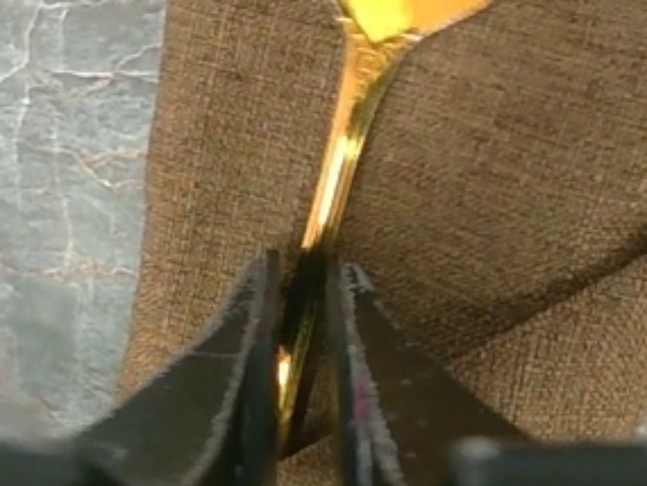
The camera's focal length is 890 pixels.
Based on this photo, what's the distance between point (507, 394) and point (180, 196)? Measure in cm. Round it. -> 6 cm.
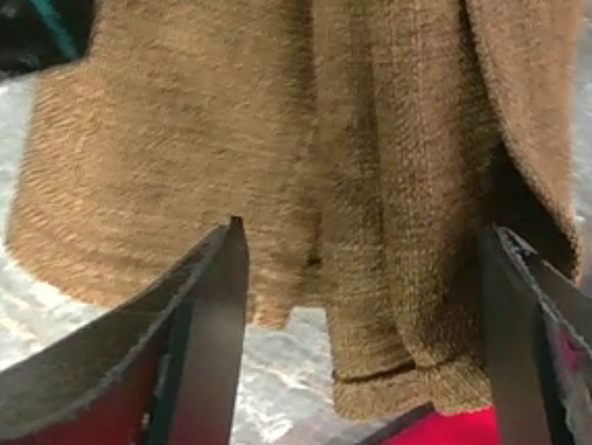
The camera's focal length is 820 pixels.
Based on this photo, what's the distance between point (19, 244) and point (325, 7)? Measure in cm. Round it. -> 8 cm.
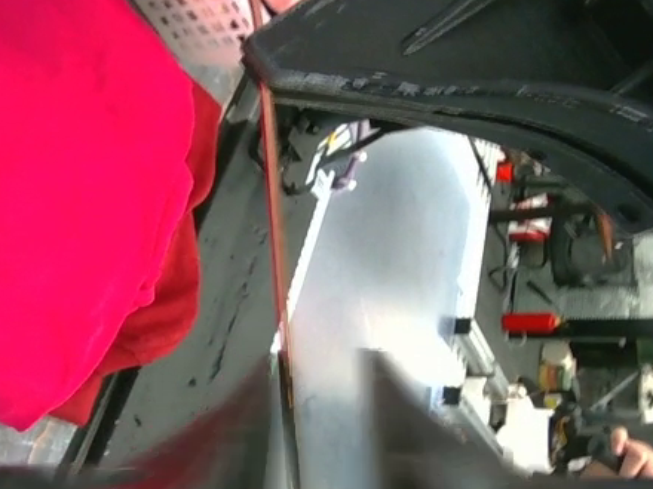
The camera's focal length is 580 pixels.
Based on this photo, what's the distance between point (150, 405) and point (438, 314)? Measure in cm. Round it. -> 54 cm.
